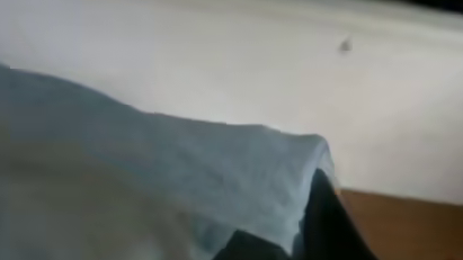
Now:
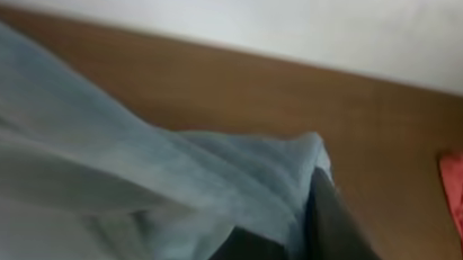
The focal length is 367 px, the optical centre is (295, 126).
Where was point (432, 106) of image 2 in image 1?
[429, 217]
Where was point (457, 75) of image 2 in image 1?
[449, 187]
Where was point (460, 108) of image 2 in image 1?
[457, 218]
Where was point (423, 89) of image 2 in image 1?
[419, 202]
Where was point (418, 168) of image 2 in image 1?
out of view
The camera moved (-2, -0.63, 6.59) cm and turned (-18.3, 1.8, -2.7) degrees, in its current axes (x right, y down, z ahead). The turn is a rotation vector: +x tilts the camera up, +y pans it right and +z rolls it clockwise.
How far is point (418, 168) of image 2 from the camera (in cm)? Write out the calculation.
In image 1: out of view, so can't triangulate
Depth ≈ 65.6 cm
